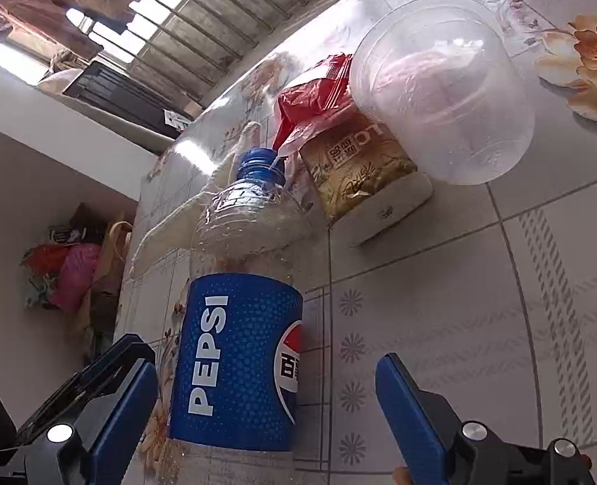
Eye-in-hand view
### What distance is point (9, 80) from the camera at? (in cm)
89.5

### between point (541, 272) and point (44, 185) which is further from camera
point (44, 185)

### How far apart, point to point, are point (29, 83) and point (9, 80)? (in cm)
8.9

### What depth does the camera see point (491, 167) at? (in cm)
13.1

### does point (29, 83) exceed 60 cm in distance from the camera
Yes.

